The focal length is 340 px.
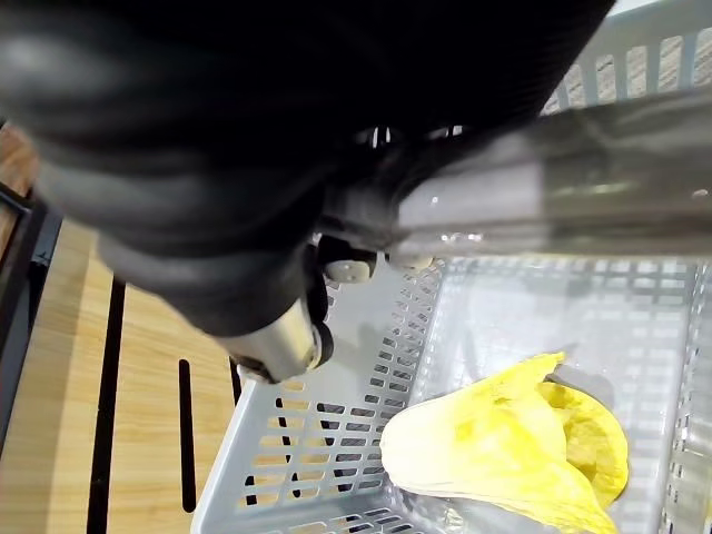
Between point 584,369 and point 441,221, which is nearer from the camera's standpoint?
point 441,221

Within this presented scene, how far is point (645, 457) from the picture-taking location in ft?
0.77

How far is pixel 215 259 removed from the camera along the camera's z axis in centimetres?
6.1

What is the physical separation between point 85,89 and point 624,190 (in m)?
0.07

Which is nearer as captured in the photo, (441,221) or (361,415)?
(441,221)

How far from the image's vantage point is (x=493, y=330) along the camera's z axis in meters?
0.32

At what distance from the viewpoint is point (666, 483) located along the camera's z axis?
0.736 feet

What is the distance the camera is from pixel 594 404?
0.832 feet

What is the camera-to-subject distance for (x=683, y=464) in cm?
22.0

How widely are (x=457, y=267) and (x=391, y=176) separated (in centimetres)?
30.9

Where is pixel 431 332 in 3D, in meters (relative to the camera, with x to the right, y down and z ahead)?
(0.088, 0.054, 0.351)

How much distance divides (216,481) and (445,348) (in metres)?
0.23

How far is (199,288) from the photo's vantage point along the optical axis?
0.06m

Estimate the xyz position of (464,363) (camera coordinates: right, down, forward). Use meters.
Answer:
(0.114, 0.080, 0.325)

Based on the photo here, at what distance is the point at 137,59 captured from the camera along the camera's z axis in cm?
3.9

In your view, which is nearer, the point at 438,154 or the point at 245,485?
the point at 438,154

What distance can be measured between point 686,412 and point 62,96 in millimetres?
349
